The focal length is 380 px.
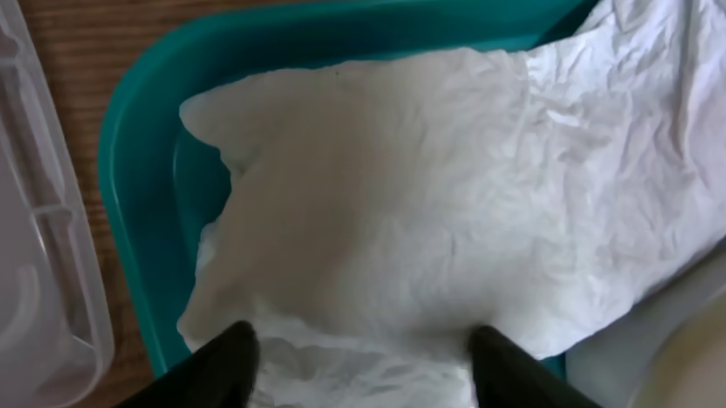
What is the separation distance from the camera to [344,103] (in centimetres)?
8.9

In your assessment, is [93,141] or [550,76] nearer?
[550,76]

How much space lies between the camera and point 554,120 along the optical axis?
0.303 feet

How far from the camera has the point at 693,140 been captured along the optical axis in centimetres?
9.1

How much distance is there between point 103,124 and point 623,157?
14.1cm

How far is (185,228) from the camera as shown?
0.134 metres

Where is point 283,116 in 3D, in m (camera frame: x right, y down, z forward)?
(-0.020, -0.022, 0.097)

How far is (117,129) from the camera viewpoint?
0.363 feet

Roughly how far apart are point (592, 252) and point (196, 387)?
89mm

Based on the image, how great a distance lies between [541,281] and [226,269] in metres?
0.075

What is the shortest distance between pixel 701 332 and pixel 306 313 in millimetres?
93

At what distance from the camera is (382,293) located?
84 millimetres

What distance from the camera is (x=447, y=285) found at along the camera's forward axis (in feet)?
0.277

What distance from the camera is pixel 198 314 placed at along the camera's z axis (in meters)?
0.096

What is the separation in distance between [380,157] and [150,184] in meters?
0.083

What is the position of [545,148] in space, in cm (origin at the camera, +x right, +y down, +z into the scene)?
(4.3, -1.3, 8.8)

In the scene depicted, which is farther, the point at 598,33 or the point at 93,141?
the point at 93,141

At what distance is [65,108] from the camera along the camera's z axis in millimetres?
125

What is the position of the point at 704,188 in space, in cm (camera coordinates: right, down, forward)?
(8.3, -0.4, 9.0)

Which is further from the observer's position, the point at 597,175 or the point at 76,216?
the point at 76,216

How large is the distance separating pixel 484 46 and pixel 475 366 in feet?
0.315
